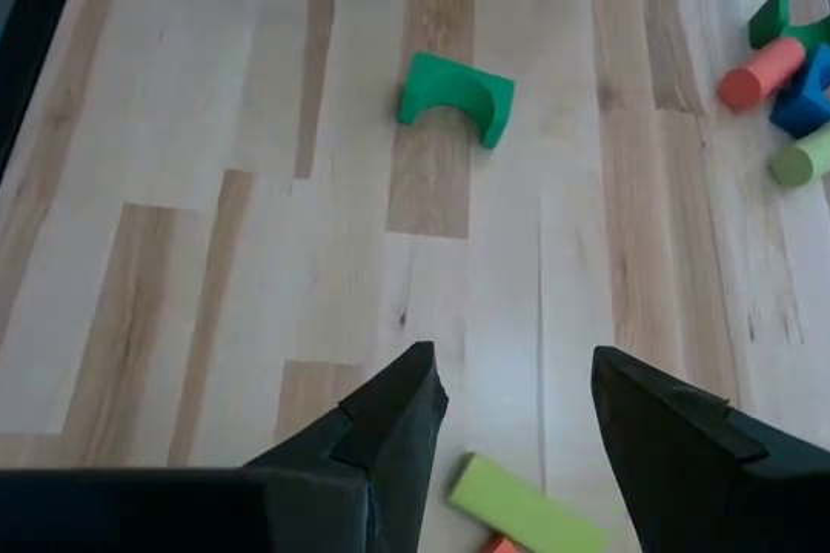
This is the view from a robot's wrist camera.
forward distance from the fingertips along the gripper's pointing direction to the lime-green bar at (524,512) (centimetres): 8.3
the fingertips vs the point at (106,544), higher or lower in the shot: higher
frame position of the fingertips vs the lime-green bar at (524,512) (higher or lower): higher
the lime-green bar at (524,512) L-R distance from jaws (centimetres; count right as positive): +1.3
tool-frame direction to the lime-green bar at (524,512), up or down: down
